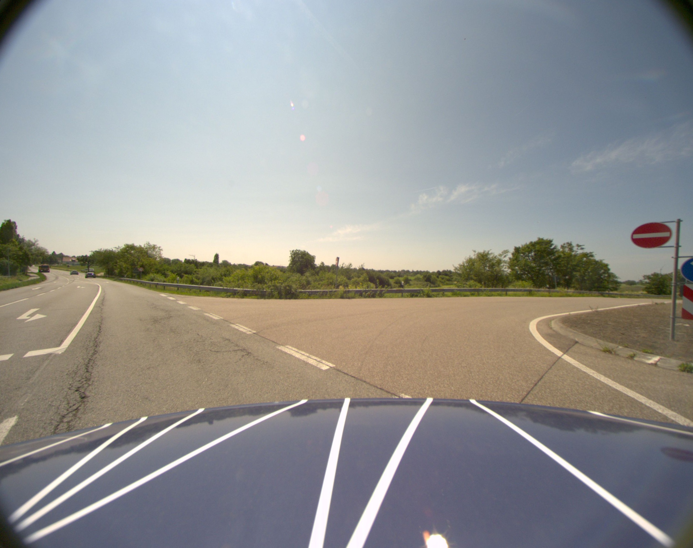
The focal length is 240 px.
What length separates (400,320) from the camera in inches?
347

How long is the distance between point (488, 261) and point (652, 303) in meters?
14.5

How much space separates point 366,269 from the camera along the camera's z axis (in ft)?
258

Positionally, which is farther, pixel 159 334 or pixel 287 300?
pixel 287 300

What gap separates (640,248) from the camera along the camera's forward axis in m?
5.64

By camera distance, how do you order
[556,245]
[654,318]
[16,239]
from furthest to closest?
[16,239] > [556,245] > [654,318]

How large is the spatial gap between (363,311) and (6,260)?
244ft

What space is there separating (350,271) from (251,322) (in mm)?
70013

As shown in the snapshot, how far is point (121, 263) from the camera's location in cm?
6239

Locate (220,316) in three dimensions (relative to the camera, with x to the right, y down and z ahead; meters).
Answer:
(-4.96, 1.58, 9.53)

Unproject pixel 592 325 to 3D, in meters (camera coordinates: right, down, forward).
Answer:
(7.44, 1.50, 7.42)

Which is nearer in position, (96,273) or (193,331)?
(193,331)

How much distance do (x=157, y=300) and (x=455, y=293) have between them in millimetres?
21088

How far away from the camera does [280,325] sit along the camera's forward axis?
26.2ft

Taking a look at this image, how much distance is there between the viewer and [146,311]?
10863 mm

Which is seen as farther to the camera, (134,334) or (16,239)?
(16,239)

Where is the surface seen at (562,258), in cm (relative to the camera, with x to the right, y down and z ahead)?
(2988, -259, 3392)

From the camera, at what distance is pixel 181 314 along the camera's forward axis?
33.2 ft

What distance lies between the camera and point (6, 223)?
59736 millimetres

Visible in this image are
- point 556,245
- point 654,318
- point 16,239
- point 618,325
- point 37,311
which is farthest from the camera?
point 16,239

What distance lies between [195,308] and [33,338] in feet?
17.9

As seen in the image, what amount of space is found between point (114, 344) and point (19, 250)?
76.1m

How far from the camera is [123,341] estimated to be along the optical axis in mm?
6112
